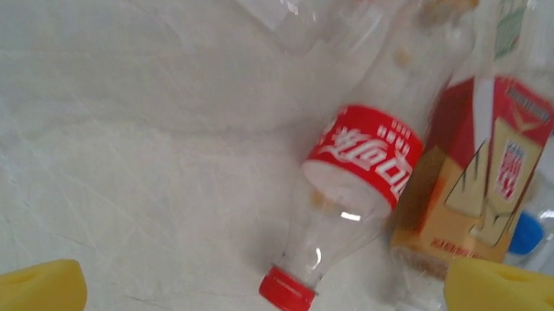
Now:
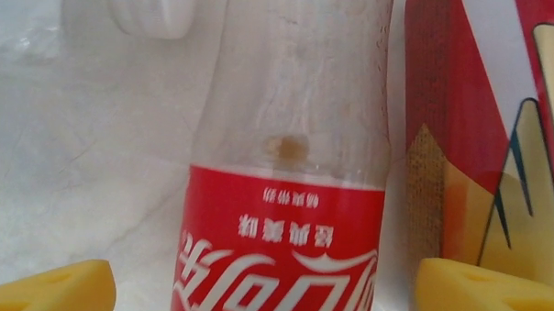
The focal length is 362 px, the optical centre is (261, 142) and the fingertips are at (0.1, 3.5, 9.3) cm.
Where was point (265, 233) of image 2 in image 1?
[388, 136]
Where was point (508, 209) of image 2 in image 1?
[467, 176]
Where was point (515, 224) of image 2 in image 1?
[468, 182]
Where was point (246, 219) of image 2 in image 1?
[381, 127]
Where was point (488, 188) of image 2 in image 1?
[462, 167]
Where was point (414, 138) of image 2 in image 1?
[429, 150]
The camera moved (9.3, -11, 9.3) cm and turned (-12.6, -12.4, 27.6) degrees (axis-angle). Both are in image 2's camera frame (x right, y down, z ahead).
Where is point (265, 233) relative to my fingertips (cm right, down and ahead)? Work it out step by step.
In image 1: (388, 136)
Lens distortion: small
Corrected for the turn = (388, 136) rotated by (12.6, 12.4, -27.6) degrees = (450, -37)
Disparity in y = -37 - 233 = -270 px
Pixels from centre = -37 - 142 = -179 px
Depth = (focal length * move down - pixels from centre * move ahead) / disparity = (362 * (-11) - (-179) * 9.3) / (-270) = (-3982 - (-1664.7)) / (-270) = -2317.3 / (-270) = 8.6 cm
Right of the camera = (x - centre x) * depth / focal length = (265 - 261) * 8.6 / 362 = 0.1 cm
Down from the camera = (y - centre y) * depth / focal length = (233 - 142) * 8.6 / 362 = 2.2 cm
Offset = (right, down, depth) - fingertips = (0.1, 2.2, 8.6) - (0.1, 3.5, 9.3) = (0.0, -1.3, -0.7) cm
Between the fingers? maybe
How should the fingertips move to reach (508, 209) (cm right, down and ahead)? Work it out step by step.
In image 1: (467, 176)
Lens distortion: small
Corrected for the turn = (467, 176) rotated by (12.6, 12.4, -27.6) degrees = (565, -45)
Disparity in y = -45 - 209 = -254 px
Pixels from centre = -45 - 142 = -187 px
Depth = (focal length * move down - pixels from centre * move ahead) / disparity = (362 * (-11) - (-187) * 9.3) / (-254) = (-3982 - (-1739.1)) / (-254) = -2242.9 / (-254) = 8.8 cm
Right of the camera = (x - centre x) * depth / focal length = (508 - 261) * 8.8 / 362 = 6.0 cm
Down from the camera = (y - centre y) * depth / focal length = (209 - 142) * 8.8 / 362 = 1.6 cm
Offset = (right, down, depth) - fingertips = (6.0, 1.6, 8.8) - (0.1, 3.5, 9.3) = (5.9, -1.9, -0.5) cm
Between the fingers? no
